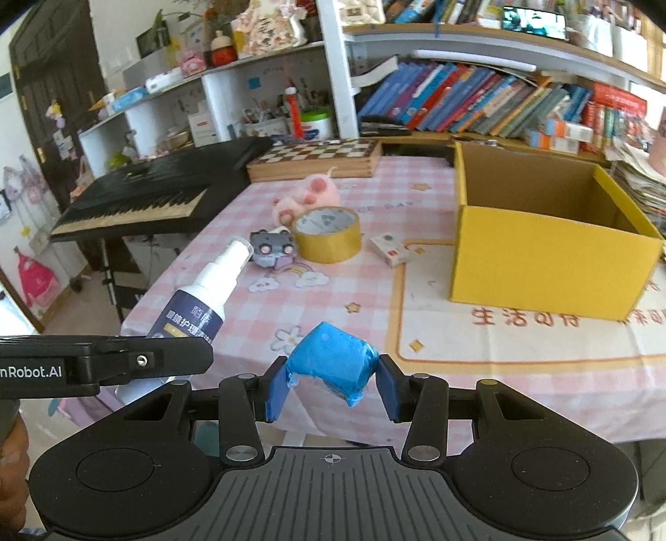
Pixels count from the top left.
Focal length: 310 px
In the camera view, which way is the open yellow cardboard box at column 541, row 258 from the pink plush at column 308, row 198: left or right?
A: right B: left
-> A
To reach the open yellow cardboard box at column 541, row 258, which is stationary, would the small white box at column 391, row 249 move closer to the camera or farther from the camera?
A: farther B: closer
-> B
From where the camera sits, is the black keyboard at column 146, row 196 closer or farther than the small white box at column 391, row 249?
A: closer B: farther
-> B
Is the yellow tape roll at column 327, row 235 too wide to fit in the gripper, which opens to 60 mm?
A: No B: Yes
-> B
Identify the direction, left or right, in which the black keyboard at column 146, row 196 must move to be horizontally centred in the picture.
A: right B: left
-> A
